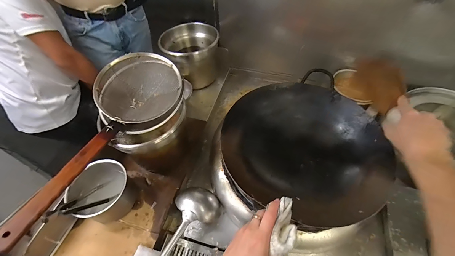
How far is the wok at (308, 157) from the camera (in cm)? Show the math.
Opposite edges: (221, 152), (394, 152)
Physical span: about 49.1 cm
Apparent span = 394 - 221 = 173 px
Focal length: about 220 px
Distance = focal length * physical span / apparent span = 220 * 49.1 / 173 = 62.4 cm
